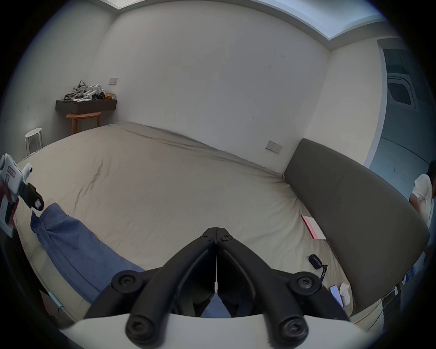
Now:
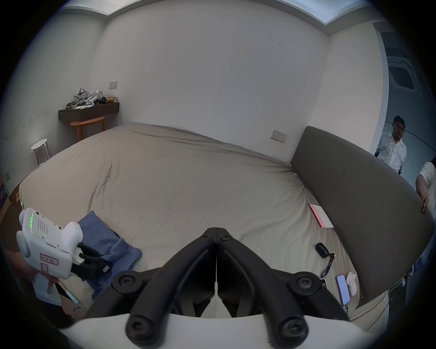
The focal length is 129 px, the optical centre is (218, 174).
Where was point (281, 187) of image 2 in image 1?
[275, 198]
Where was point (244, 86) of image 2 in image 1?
[243, 94]
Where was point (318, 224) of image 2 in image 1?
[311, 235]
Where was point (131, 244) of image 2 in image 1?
[117, 249]
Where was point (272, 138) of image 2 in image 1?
[267, 148]
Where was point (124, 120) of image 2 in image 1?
[120, 119]
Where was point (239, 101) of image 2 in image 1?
[237, 109]
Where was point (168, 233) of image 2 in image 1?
[158, 240]
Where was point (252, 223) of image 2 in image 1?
[246, 233]
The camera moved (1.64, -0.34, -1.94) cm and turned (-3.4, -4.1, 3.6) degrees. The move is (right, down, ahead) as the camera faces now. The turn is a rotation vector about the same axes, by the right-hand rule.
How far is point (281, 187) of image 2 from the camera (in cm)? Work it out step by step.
Same point in image 1: (275, 198)
Lens distortion: too large to triangulate
Depth: about 82.3 cm
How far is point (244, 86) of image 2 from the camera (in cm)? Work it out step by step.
Same point in image 1: (243, 94)
Lens distortion: too large to triangulate
Depth: about 105.3 cm
